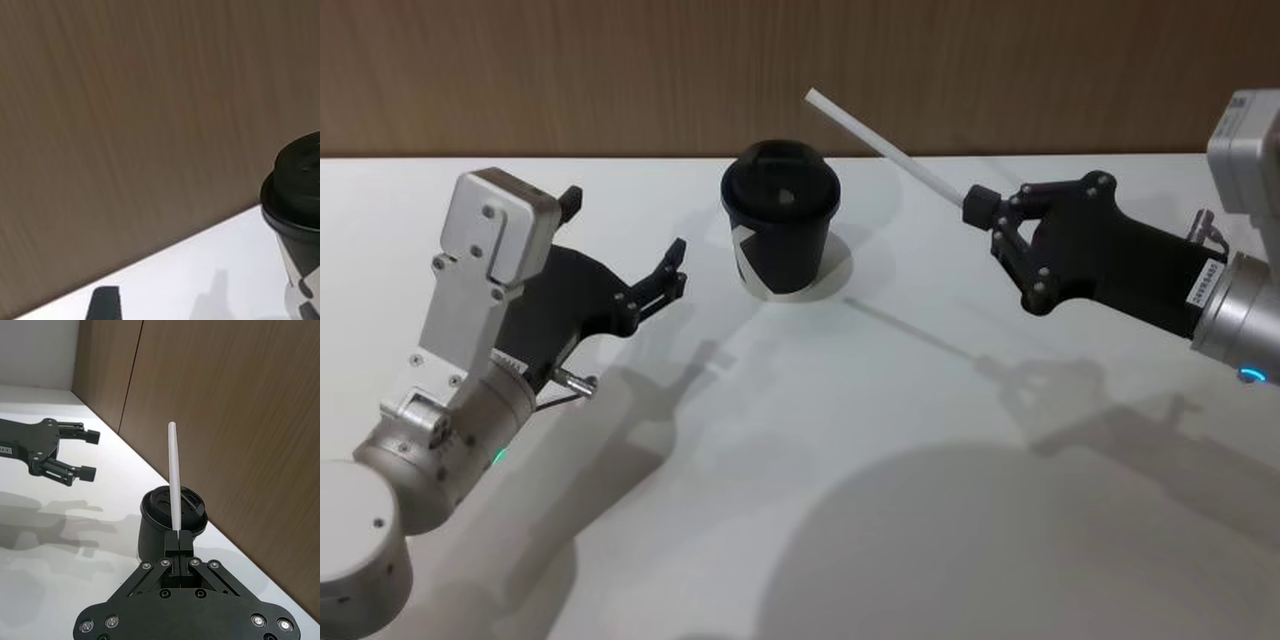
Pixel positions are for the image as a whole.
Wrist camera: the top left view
viewer distance to the surface at (304, 240) ... 24 cm
Euclidean the surface at (135, 18)–the surface at (271, 3) ... 11 cm
the surface at (13, 298) depth (from camera) ... 38 cm
viewer distance to the surface at (304, 92) ... 43 cm
